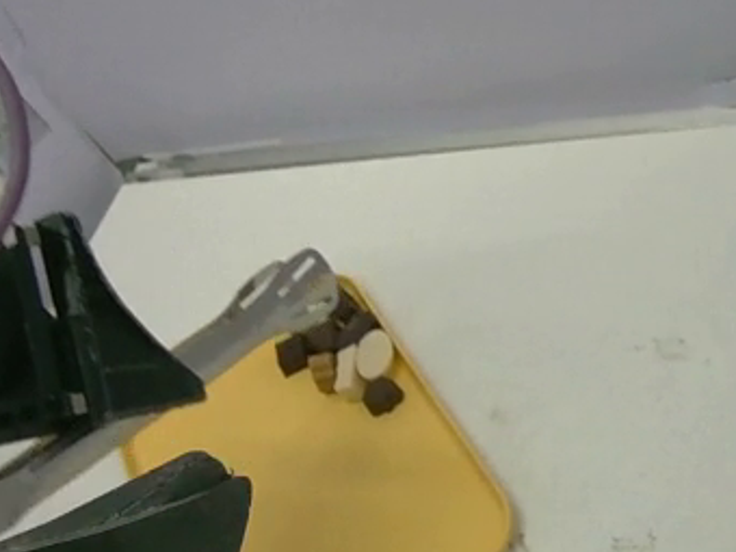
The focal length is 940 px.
Depth check: which is nearer the camera, the spot at pixel (189, 68) or the spot at pixel (325, 509)?
spot at pixel (325, 509)

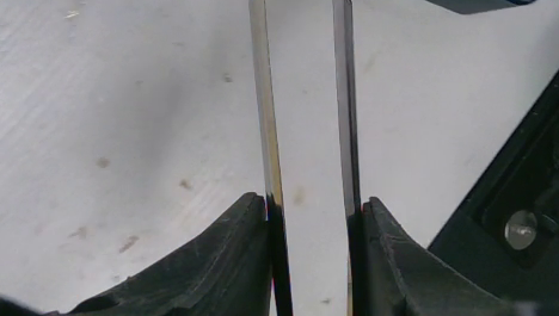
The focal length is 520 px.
Depth check: which is nearer the camera, the spot at pixel (552, 28) or the spot at pixel (48, 229)?
spot at pixel (48, 229)

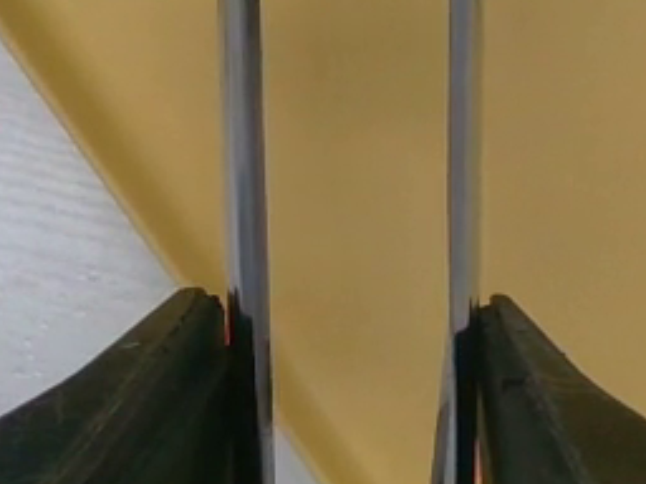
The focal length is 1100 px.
Depth check: which is nearer the camera, the spot at pixel (26, 442) or the spot at pixel (410, 419)?
spot at pixel (26, 442)

